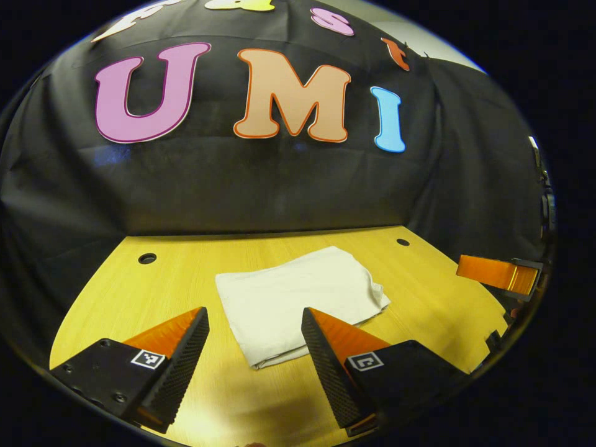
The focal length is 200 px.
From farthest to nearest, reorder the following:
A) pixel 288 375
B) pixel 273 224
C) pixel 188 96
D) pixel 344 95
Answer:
pixel 273 224 → pixel 344 95 → pixel 188 96 → pixel 288 375

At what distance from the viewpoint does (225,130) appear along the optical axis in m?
0.378

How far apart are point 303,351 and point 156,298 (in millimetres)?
312

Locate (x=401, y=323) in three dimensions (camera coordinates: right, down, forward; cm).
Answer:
(23.3, 23.2, 33.2)

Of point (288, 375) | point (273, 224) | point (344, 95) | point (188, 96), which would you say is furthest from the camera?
point (273, 224)

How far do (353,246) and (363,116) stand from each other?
43.7 centimetres

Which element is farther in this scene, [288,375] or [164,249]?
[164,249]

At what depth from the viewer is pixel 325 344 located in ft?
0.315

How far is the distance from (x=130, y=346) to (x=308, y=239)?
56.9cm

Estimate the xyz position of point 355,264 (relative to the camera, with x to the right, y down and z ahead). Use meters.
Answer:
(0.129, 0.101, 0.417)

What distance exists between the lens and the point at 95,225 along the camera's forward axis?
1.180 ft

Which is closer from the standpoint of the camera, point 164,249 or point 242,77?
point 242,77

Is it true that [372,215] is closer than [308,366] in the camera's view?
No

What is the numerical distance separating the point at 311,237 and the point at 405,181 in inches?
16.43

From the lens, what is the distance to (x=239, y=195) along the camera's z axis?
0.487m

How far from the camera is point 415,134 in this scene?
1.814 ft

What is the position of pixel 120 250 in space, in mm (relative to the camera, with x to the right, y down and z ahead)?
(-508, 89, 399)

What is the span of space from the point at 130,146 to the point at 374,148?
659 millimetres

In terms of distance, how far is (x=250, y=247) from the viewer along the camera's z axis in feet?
1.741

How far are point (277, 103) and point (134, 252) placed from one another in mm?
583

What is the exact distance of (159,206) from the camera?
1.412ft

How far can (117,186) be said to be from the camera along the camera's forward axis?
0.349 m

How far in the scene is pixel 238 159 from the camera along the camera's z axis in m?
0.431
